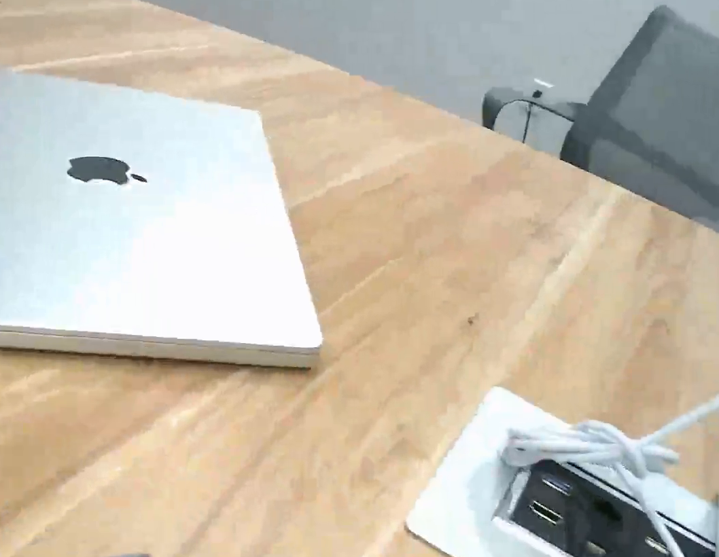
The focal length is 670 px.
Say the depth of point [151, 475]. Approx. 9.3 in
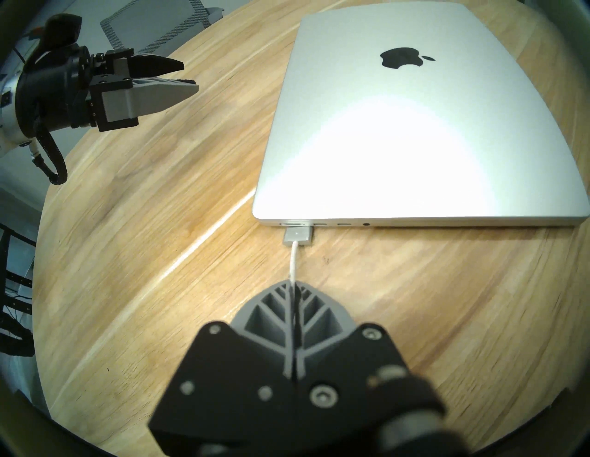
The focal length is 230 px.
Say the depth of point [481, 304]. Approx. 4.0 in
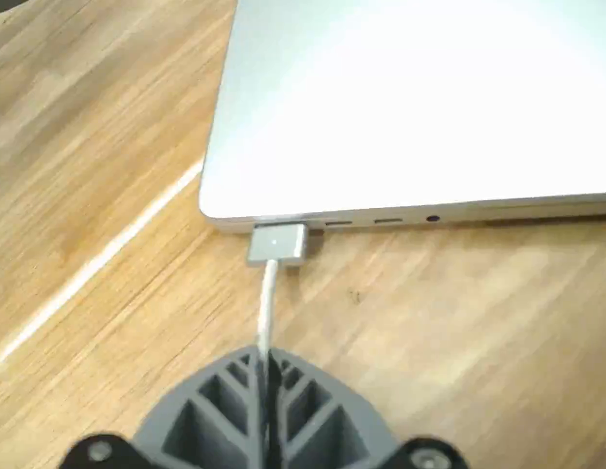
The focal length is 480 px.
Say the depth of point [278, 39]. Approx. 7.0 in
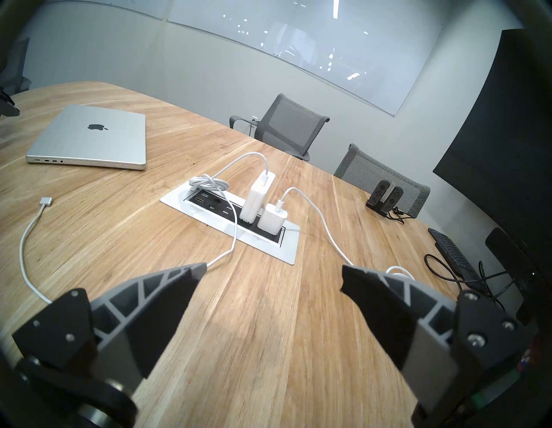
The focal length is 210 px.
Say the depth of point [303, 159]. Approx. 51.1 in
